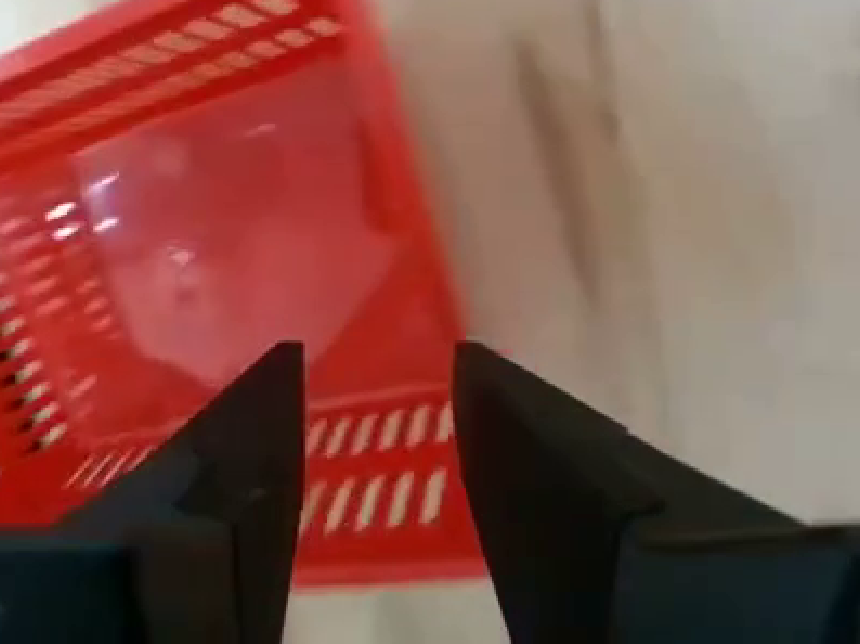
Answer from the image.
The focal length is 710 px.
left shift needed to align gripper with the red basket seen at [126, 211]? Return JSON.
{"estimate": true}
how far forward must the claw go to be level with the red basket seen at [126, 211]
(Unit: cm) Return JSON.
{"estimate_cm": 8.8}
